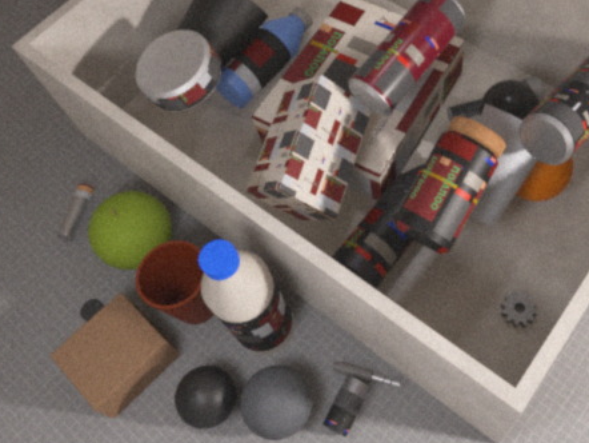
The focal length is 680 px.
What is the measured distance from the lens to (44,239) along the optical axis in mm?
820

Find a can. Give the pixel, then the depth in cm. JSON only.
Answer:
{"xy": [407, 51], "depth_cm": 63.9}

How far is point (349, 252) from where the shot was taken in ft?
2.247

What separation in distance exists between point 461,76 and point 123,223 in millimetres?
431

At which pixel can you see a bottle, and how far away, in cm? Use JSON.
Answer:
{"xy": [245, 298], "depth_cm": 58.8}

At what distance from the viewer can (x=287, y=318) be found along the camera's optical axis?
2.248 feet

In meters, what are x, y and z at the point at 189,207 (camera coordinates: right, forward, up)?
(-0.113, 0.764, 0.016)

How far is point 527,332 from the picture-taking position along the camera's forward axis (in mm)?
674

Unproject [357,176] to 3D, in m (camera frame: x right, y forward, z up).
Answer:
(0.069, 0.738, 0.049)

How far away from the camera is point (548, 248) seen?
706 millimetres

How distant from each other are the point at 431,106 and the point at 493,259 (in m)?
0.189

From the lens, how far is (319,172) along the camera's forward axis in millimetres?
653

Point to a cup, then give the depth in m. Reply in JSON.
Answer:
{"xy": [173, 282], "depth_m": 0.740}

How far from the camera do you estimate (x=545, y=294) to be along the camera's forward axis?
68.7cm

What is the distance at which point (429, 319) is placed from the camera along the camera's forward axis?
2.290 ft
